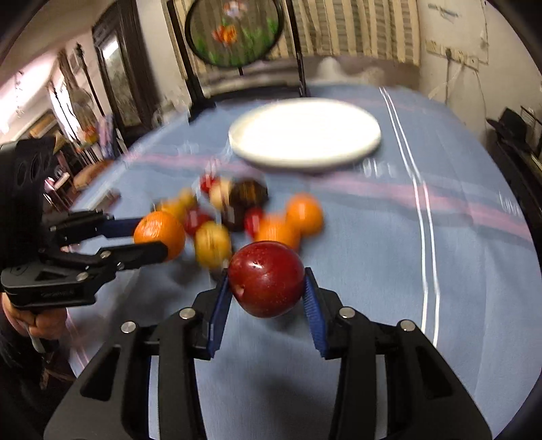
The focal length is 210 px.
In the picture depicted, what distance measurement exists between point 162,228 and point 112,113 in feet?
6.905

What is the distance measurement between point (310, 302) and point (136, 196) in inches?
14.18

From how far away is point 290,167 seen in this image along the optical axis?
0.842 feet

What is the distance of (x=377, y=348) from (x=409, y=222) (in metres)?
0.170

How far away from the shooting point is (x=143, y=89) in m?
1.150

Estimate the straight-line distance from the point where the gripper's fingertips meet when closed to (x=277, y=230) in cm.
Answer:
4.8

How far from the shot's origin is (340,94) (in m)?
0.468

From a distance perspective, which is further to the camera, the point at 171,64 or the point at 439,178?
the point at 171,64

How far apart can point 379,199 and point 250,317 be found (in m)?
0.184

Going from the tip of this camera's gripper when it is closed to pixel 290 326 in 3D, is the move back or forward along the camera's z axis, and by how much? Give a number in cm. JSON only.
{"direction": "forward", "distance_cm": 1.9}

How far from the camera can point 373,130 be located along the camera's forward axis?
284 mm

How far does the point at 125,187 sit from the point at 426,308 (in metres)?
0.521

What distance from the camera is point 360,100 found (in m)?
0.423

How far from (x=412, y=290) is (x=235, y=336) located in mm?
154

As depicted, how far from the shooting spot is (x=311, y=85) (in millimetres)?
579

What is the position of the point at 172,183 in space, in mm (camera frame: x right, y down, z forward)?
(-164, -65, 326)

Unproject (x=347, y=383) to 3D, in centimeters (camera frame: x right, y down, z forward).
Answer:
(2.2, 4.6, 4.3)

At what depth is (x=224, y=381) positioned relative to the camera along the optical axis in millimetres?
122

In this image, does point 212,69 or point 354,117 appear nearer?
point 354,117

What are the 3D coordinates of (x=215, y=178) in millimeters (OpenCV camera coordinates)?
(-72, -58, 272)

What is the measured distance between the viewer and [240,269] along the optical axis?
10.3 centimetres

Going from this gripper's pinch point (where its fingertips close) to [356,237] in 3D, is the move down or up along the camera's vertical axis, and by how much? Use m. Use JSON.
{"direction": "up", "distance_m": 0.020}

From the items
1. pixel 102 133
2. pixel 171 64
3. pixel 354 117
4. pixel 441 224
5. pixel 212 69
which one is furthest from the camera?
pixel 102 133

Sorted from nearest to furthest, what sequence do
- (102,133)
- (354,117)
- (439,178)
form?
(439,178) → (354,117) → (102,133)

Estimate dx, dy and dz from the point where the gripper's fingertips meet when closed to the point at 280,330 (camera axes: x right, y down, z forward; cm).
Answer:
(0.8, 4.9, 1.8)

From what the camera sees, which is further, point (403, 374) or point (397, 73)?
point (397, 73)

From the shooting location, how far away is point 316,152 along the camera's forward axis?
0.296m
